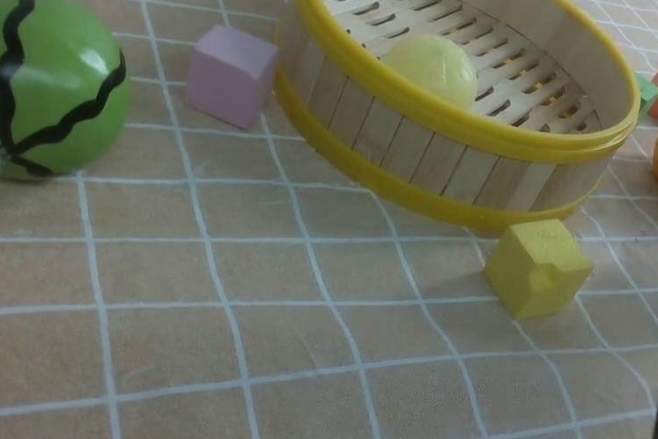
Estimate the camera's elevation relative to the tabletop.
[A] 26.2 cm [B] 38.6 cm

[A] 26.2 cm

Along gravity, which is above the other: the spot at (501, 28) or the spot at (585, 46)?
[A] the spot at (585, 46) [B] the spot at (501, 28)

[A] the spot at (585, 46)

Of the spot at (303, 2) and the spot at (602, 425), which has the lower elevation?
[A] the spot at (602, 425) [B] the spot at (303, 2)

[A] the spot at (602, 425)

